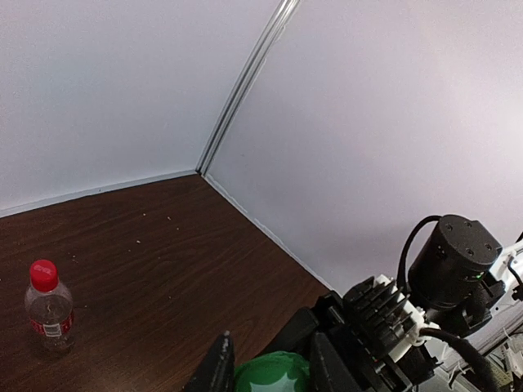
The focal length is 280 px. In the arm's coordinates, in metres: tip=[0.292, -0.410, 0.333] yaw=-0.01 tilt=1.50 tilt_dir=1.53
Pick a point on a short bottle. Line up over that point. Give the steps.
Short bottle: pixel (47, 297)
Spot straight below the gripper: (269, 348)
Error right in the image ≈ -0.163 m
Error up in the image ≈ 0.077 m
Image right, in the arm's axes = (cos(yaw), sin(yaw)) = (cos(-0.01), sin(-0.01)) = (1.000, -0.010)
Image up, in the arm's axes = (-sin(yaw), cos(yaw)) = (0.010, 1.000)
Move = error right × image right + error up × image up = -0.163 × (1.000, -0.010) + 0.077 × (0.010, 1.000) = (-0.162, 0.079) m
Goal = tip + move = (0.292, -0.410) + (-0.162, 0.079) = (0.130, -0.331) m
Length of the move = √((-0.162)² + 0.079²) = 0.180 m
Lined up before moving (within 0.02 m)? 0.180 ≥ 0.02, so no
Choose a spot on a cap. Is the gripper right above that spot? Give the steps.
Cap: pixel (42, 271)
Spot straight below the gripper: (269, 348)
Error right in the image ≈ -0.170 m
Error up in the image ≈ 0.085 m
Image right, in the arm's axes = (cos(yaw), sin(yaw)) = (cos(-0.01), sin(-0.01)) = (1.000, -0.010)
Image up, in the arm's axes = (-sin(yaw), cos(yaw)) = (0.010, 1.000)
Move = error right × image right + error up × image up = -0.170 × (1.000, -0.010) + 0.085 × (0.010, 1.000) = (-0.169, 0.087) m
Goal = tip + move = (0.292, -0.410) + (-0.169, 0.087) = (0.123, -0.323) m
Length of the move = √((-0.169)² + 0.087²) = 0.190 m
Lined up (within 0.02 m)? 0.190 ≥ 0.02, so no
